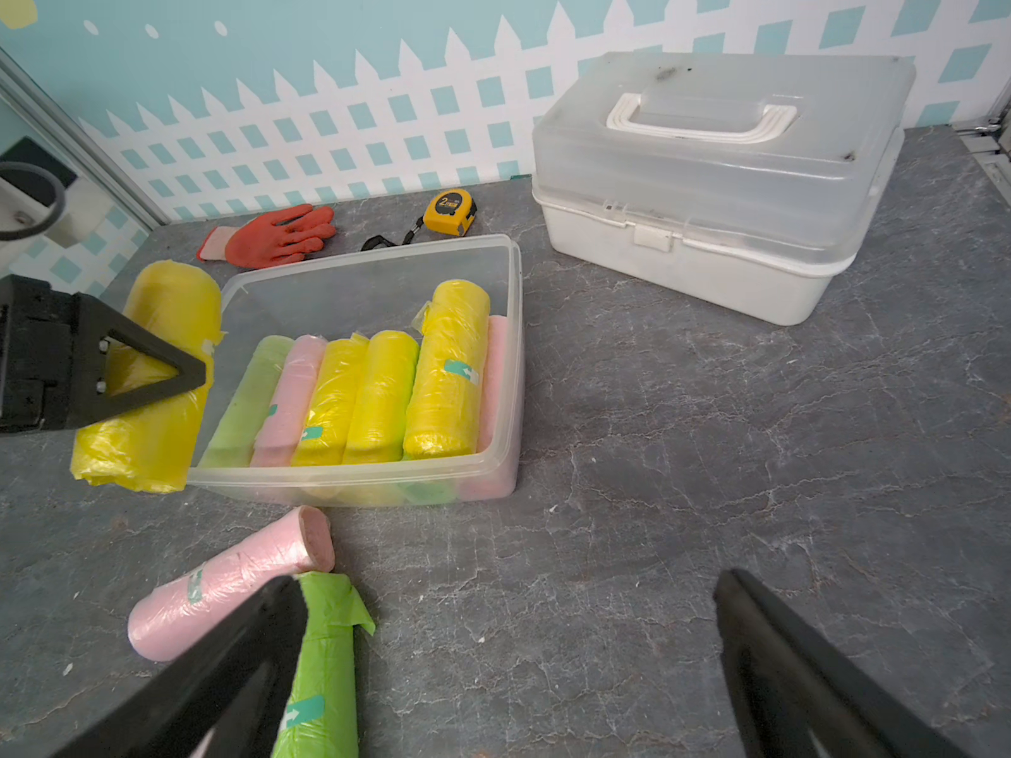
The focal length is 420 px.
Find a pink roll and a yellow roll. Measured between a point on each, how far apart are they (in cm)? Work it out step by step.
Pink roll: pixel (196, 601), depth ≈ 30.1 cm
Yellow roll: pixel (445, 403), depth ≈ 28.3 cm
Difference in the image plane ≈ 22.4 cm
Depth difference = 30.1 - 28.3 = 1.8 cm
Straight-line distance = sqrt(difference in the image plane^2 + depth difference^2) = sqrt(22.4^2 + 1.8^2) = 22.5 cm
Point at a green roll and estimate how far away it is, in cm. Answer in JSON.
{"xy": [318, 730], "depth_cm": 24.7}
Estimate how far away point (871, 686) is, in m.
0.06
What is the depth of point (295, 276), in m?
0.42
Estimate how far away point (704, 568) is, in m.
0.28
